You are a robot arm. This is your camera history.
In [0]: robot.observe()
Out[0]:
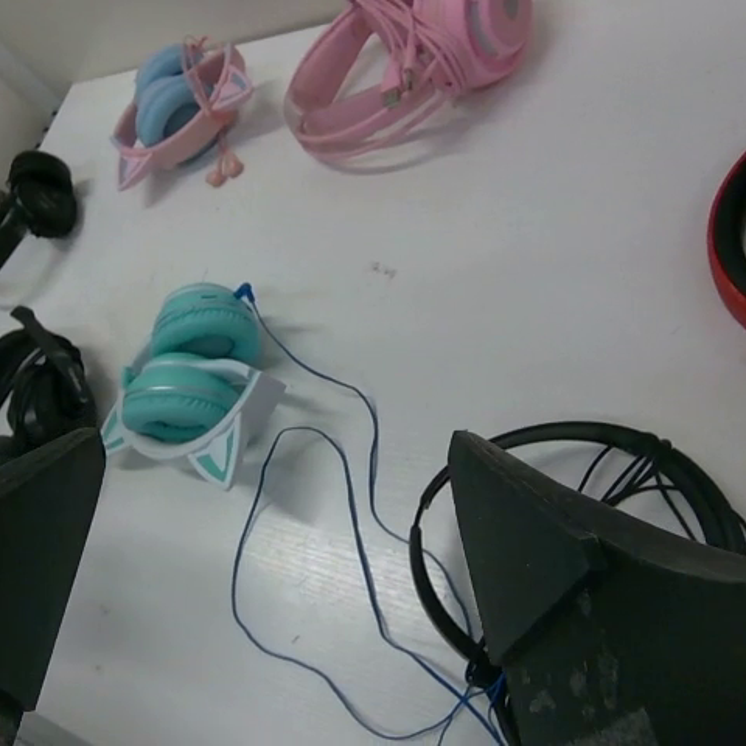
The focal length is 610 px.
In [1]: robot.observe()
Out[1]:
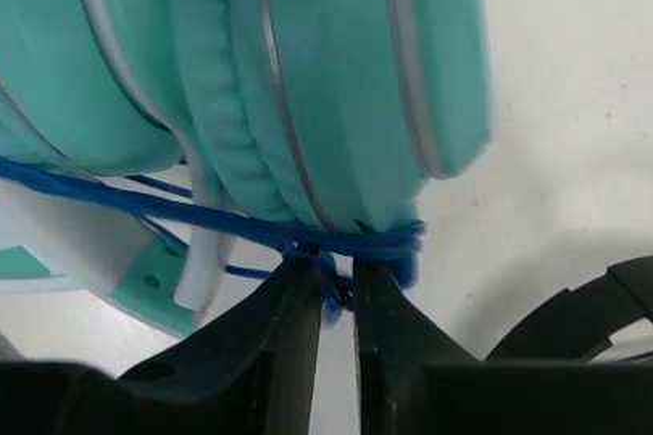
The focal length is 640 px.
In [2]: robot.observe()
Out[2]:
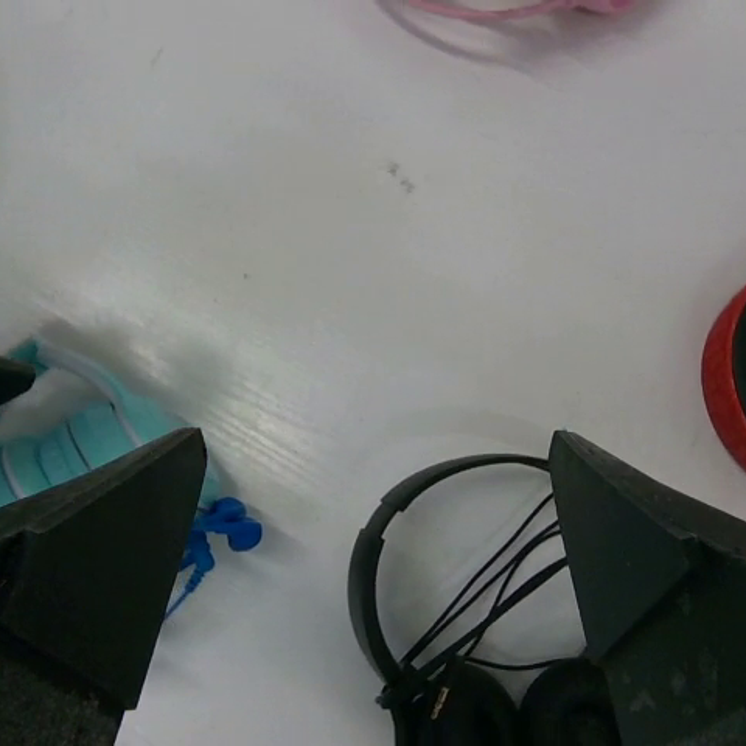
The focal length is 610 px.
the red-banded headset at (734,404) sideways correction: 19.3 centimeters to the right.
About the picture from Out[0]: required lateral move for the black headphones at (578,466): Right.
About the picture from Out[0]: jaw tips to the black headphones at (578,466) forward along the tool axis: 10.3 centimeters.
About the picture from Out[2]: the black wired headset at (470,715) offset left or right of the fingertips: 4.0 centimeters to the right.
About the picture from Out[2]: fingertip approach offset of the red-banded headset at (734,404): 12.2 centimeters.
